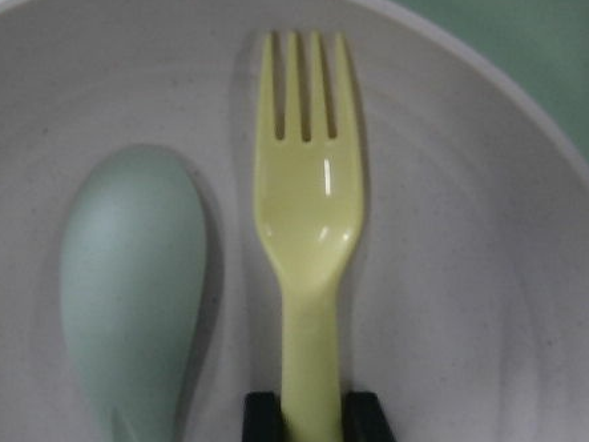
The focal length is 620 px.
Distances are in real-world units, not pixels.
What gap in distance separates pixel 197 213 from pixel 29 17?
56mm

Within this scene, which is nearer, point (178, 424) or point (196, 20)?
point (196, 20)

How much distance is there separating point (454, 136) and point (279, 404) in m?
0.077

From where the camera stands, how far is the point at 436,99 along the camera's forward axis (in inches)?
5.50

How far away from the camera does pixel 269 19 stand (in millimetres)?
135

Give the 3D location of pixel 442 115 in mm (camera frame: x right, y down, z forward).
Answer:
(33, -24, 142)

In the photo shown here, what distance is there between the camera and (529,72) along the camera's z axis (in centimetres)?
15.1

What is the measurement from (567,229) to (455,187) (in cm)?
2.6

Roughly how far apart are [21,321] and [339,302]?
8.1 centimetres

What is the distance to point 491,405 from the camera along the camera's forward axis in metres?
0.155

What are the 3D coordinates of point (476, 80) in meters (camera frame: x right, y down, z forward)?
(0.039, -0.030, 0.134)

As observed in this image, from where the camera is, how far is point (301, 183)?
0.148m

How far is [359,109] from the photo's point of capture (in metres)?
0.145

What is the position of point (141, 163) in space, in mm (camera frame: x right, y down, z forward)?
(-37, -14, 148)

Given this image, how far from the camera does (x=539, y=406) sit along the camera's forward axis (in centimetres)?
15.2

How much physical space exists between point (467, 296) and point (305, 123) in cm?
5.7

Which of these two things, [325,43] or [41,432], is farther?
[41,432]

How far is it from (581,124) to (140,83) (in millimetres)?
106

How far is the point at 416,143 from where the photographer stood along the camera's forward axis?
0.478ft

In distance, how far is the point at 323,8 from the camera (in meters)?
0.131
